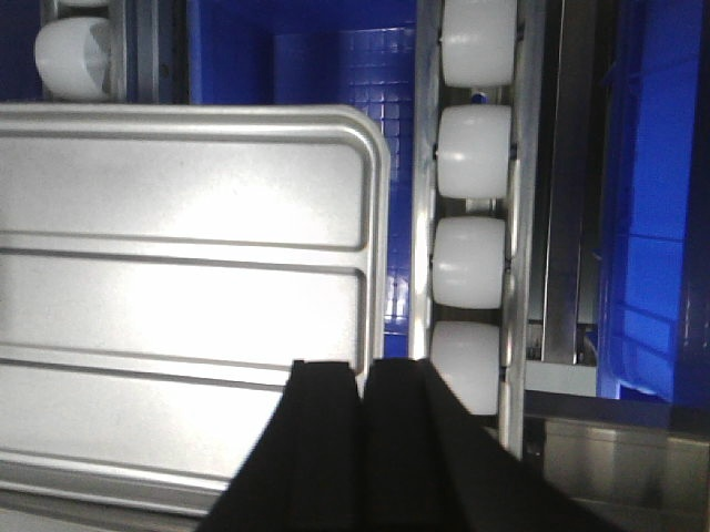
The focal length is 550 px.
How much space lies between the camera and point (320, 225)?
0.673 ft

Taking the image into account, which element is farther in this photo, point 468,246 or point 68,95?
point 68,95

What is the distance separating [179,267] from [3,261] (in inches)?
2.78

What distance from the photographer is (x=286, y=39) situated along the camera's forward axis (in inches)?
30.74

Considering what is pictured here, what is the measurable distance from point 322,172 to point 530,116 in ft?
0.24

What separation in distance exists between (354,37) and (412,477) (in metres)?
0.76

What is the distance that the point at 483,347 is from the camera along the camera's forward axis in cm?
18.6

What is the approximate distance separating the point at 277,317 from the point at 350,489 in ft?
0.45

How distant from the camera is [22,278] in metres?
0.22

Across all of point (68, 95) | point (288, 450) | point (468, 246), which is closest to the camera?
point (288, 450)

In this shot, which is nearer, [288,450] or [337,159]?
[288,450]

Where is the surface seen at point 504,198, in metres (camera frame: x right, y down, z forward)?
(0.051, -0.017, 0.190)

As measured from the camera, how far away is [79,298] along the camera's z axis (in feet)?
0.70

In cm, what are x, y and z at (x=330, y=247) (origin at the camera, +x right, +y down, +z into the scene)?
(-0.9, 0.0, 20.6)

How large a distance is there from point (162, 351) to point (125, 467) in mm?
47

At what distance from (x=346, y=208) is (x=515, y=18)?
3.36 inches

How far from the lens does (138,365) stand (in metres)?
0.20

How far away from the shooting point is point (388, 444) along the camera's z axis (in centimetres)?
8.4

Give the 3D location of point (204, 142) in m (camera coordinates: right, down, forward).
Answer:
(-0.054, -0.037, 0.196)

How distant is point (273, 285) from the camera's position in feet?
0.68

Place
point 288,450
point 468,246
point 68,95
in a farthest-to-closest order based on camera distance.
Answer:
point 68,95, point 468,246, point 288,450

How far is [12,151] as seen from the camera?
0.21 m
